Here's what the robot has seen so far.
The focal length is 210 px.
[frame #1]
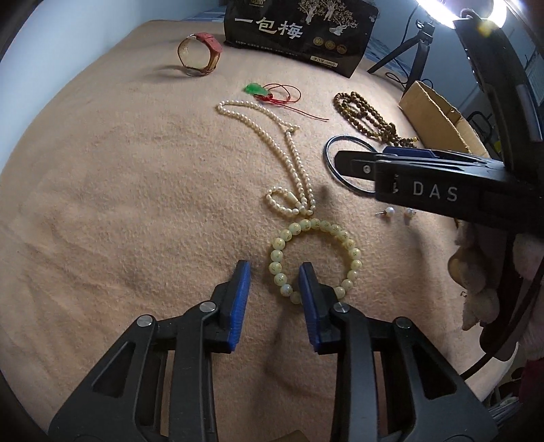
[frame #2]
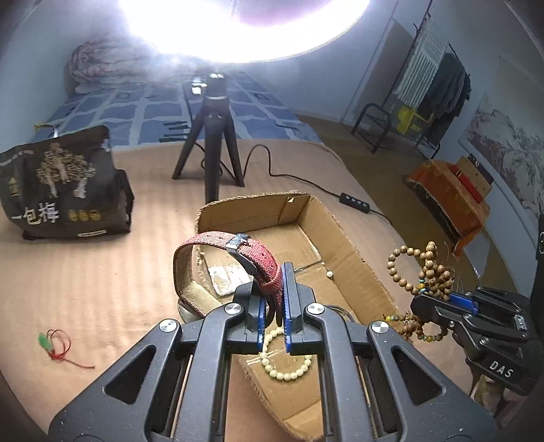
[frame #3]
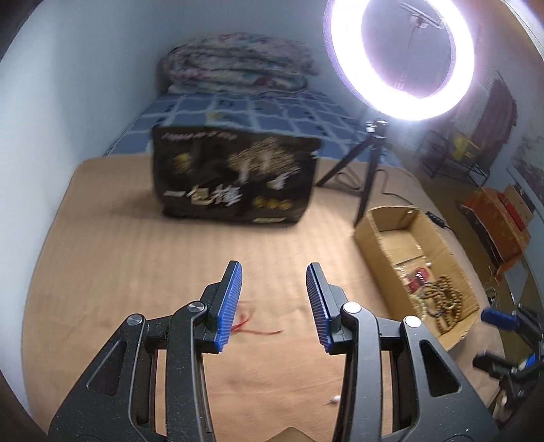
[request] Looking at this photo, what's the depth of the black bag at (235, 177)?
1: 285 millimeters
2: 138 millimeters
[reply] 1
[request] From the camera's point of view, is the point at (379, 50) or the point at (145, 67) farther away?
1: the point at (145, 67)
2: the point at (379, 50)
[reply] 1
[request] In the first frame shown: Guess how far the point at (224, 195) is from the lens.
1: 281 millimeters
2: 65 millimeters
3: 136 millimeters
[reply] 3
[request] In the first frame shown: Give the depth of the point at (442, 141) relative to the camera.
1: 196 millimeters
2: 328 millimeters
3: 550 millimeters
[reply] 1
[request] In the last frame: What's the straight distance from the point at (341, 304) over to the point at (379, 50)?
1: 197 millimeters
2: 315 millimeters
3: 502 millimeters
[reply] 2
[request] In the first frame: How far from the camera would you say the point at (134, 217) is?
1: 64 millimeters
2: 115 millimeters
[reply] 2
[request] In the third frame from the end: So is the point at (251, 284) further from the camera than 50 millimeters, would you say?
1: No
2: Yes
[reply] 2
